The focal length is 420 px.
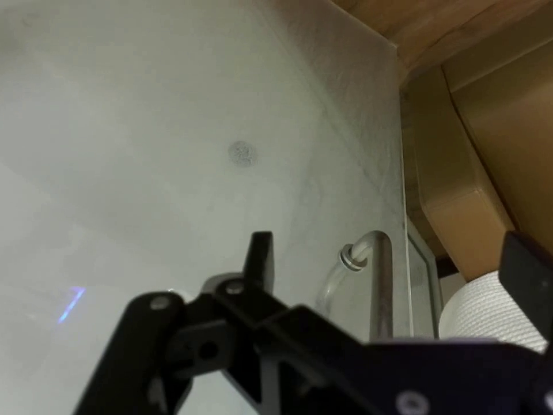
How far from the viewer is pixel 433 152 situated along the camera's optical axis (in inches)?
31.92

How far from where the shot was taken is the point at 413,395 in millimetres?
71

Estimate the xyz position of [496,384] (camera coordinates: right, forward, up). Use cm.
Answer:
(4.4, 8.1, -3.6)

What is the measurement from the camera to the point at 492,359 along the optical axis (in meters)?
0.089

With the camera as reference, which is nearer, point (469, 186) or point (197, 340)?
point (197, 340)

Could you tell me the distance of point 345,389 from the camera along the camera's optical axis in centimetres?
7.3

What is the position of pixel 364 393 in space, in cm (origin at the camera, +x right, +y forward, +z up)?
(1.5, 7.1, -3.2)

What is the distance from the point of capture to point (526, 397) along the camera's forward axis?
0.240ft

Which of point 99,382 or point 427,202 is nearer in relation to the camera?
point 99,382

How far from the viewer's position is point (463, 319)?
687 millimetres

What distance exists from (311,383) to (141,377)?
34 millimetres

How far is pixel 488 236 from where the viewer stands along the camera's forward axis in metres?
0.680

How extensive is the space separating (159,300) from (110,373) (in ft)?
0.075

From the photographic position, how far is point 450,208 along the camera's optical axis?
2.197 ft

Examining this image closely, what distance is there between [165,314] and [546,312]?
0.113 meters

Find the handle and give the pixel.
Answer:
(382, 283)

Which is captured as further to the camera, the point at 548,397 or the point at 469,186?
the point at 469,186

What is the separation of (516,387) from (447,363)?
1.4cm
